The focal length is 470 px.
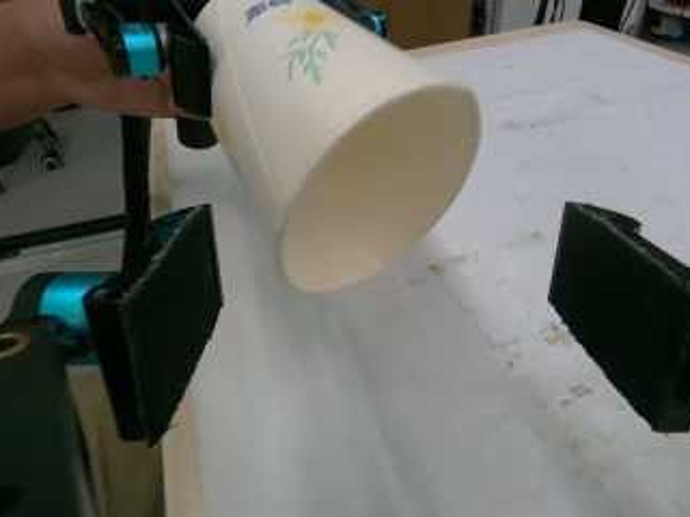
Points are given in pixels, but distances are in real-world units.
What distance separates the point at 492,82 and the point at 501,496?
1.330 feet

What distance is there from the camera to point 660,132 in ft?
1.205

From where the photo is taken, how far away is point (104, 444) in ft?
0.992

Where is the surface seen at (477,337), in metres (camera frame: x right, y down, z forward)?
(0.065, 0.039, 0.229)

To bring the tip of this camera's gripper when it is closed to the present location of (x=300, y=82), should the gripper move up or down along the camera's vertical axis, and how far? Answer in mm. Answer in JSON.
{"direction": "up", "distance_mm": 50}

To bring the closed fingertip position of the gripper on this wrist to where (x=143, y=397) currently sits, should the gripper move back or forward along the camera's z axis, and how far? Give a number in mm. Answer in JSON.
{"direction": "back", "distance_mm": 41}

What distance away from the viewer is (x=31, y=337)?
0.065m

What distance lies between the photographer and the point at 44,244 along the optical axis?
1519 millimetres

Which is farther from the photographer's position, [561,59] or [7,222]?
[7,222]

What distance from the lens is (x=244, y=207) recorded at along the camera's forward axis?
0.333 m

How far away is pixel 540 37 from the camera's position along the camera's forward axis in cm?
55.8

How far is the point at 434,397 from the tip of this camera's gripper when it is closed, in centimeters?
11.2

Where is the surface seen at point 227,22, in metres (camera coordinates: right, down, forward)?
(-0.035, -0.070, 0.138)

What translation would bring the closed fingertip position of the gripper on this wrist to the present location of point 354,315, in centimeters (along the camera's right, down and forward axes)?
(-0.5, 2.4, 13.4)

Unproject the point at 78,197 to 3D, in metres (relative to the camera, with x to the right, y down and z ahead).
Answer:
(-1.003, -0.232, 1.766)

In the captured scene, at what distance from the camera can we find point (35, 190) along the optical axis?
183.1 centimetres

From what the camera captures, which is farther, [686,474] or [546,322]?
[546,322]

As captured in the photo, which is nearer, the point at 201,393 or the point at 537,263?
the point at 201,393

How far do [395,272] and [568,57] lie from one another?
0.390 meters

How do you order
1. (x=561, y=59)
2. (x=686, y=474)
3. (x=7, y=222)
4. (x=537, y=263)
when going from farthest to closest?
(x=7, y=222) > (x=561, y=59) > (x=537, y=263) > (x=686, y=474)

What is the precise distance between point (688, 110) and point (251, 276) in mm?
388

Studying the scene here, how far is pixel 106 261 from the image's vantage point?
4.679ft

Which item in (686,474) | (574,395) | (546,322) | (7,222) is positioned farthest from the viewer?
(7,222)

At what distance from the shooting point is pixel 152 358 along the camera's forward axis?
0.237 ft

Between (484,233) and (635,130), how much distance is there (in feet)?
0.627

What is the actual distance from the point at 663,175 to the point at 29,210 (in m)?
1.973

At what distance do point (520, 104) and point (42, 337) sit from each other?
437 millimetres
